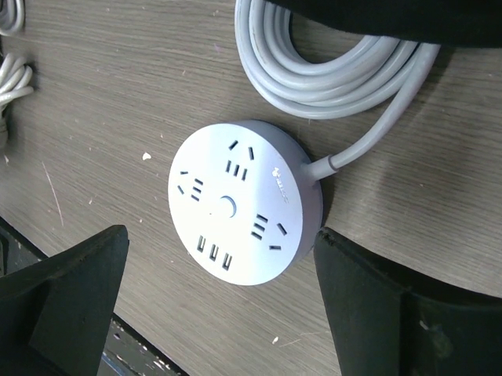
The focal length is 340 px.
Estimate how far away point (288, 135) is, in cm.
21.6
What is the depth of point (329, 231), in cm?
13.5
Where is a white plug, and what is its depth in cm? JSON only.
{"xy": [246, 201], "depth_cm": 21.1}
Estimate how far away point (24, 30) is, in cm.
37.3
